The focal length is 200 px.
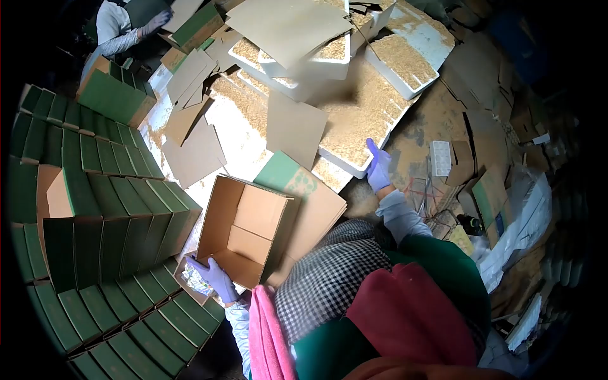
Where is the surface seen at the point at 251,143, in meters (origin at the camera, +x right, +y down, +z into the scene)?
(-0.196, -0.150, 0.687)

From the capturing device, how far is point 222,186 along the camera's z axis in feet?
1.557

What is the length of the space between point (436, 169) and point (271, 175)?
1397 mm

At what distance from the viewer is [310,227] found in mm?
594

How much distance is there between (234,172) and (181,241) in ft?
1.189

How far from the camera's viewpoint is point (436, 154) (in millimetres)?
1345

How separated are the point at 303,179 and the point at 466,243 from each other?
131.9 centimetres

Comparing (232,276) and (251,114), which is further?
(251,114)

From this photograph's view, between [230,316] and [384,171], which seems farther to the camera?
[384,171]

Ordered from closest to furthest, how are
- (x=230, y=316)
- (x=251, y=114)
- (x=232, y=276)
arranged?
(x=230, y=316) → (x=232, y=276) → (x=251, y=114)

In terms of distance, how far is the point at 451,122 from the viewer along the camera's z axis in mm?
1409

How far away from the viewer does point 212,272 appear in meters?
0.396

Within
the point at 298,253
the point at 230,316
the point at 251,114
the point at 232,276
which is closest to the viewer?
the point at 230,316

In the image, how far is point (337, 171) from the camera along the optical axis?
0.658 metres

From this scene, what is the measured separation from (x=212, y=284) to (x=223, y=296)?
0.040 m

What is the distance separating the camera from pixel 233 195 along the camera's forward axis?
56.3cm

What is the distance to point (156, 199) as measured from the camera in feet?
1.615

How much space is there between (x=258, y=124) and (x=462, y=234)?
54.39 inches

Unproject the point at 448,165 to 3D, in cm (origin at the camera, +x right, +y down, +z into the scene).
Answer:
(123.2, -16.1, 133.2)

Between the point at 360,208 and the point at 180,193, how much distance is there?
1.173m

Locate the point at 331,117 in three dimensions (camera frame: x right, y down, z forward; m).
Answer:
(0.080, -0.207, 0.571)

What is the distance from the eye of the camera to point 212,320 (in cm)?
55.3

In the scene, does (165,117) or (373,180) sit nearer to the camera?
(373,180)
